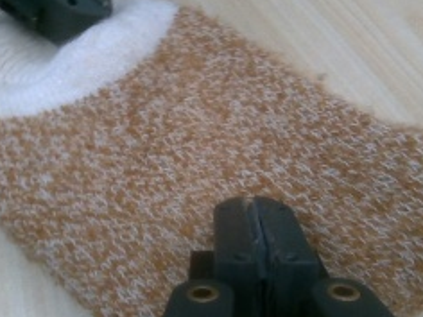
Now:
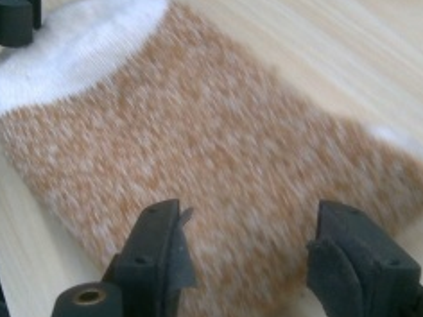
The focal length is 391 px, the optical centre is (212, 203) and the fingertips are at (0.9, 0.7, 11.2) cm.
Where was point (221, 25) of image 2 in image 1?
[244, 30]
